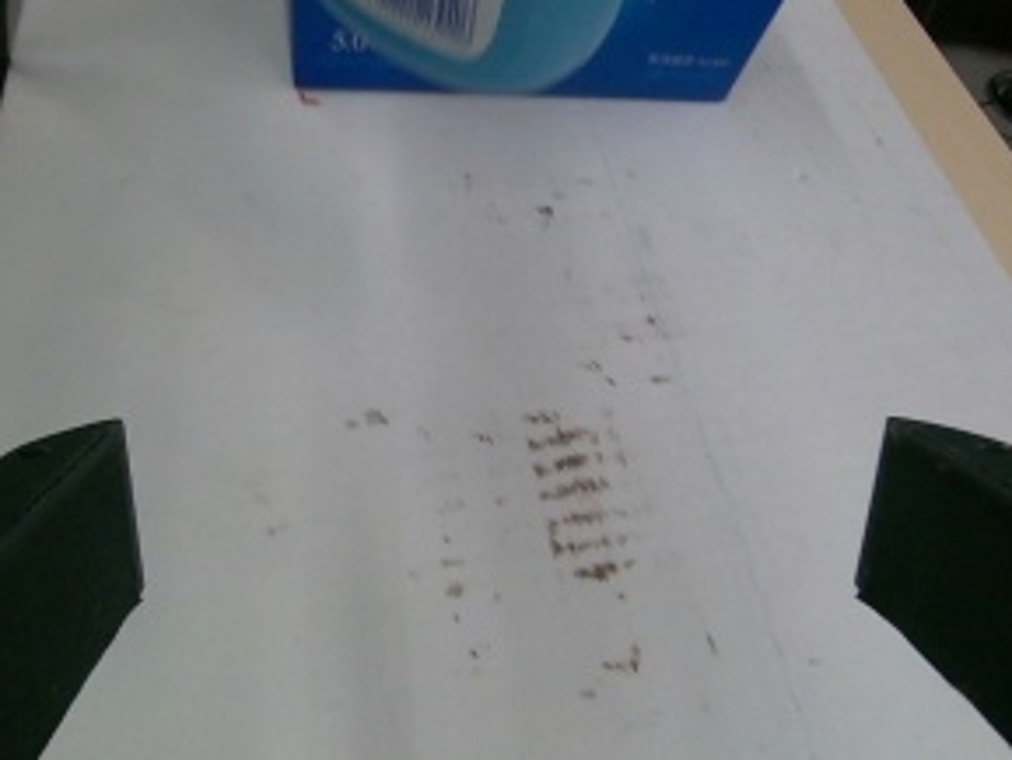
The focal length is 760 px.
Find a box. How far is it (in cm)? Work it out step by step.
Position in the image: (562, 40)
Opposite edges: (292, 42), (758, 42)
Span in pixels = 758 − 292 = 466 px
True span ≈ 24.4 cm
Depth = focal length × true span / span in pixels = 760 × 24.4 / 466 = 39.8 cm
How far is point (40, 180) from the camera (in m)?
0.342
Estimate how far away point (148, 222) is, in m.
0.338
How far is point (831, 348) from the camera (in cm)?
35.5
